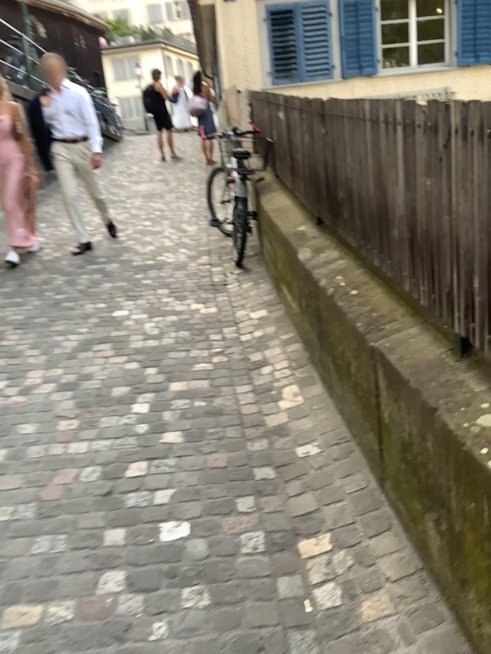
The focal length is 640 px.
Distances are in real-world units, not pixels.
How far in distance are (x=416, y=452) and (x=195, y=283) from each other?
3.22 metres

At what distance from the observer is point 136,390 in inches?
126

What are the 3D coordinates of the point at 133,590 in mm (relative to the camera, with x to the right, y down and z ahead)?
(-336, 788, 1937)

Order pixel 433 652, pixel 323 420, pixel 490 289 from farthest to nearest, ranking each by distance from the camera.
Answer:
pixel 323 420 > pixel 433 652 > pixel 490 289

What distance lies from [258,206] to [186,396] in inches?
75.5

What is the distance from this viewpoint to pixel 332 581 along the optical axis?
1.89 m

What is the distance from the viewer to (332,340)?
245cm

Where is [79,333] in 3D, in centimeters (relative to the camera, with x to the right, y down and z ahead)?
(-102, 4, 398)

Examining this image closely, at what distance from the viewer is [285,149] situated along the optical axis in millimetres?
4210

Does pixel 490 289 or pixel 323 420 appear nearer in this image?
pixel 490 289

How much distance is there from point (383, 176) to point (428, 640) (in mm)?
1362

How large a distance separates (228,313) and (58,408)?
1388 mm

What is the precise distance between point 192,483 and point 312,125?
5.84 ft

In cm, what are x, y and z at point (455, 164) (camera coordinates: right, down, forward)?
(50, -39, 151)

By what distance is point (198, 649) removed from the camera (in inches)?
67.7

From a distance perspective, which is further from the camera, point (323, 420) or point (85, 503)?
point (323, 420)

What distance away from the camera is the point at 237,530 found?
2.16 m

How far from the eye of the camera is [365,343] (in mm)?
2073

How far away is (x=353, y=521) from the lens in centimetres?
209

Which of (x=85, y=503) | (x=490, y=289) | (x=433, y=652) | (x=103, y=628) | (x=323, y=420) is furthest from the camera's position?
(x=323, y=420)

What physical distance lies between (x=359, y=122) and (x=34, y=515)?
71.3 inches

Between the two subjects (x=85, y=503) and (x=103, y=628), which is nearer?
(x=103, y=628)

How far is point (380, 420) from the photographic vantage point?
203 centimetres
